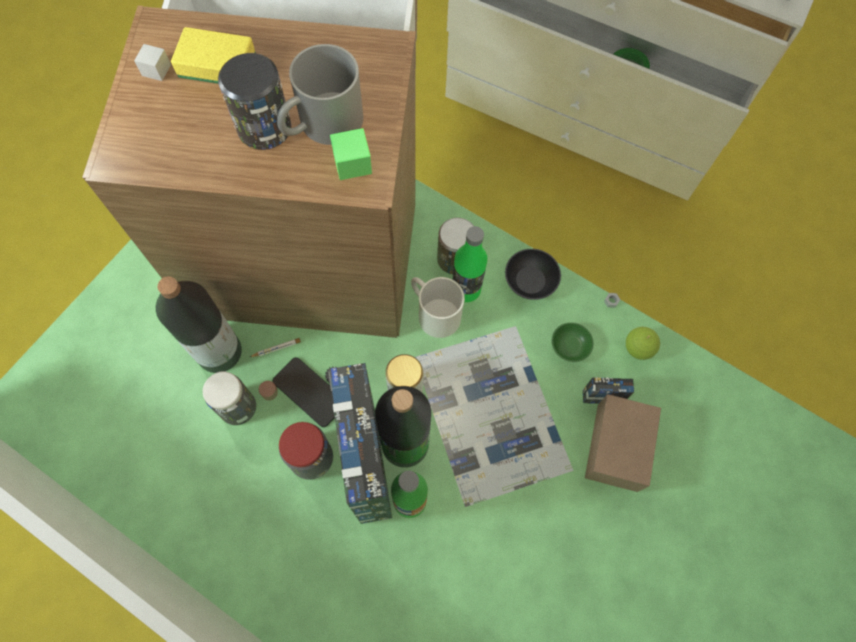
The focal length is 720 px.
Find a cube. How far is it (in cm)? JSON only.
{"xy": [153, 62], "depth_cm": 99.2}
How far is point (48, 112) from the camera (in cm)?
253.7
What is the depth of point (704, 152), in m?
2.040
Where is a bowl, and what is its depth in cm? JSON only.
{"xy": [572, 342], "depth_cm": 140.8}
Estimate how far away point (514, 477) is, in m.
1.315
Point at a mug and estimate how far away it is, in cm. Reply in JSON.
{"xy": [439, 304], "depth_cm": 143.1}
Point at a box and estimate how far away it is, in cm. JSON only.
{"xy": [605, 388], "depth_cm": 129.0}
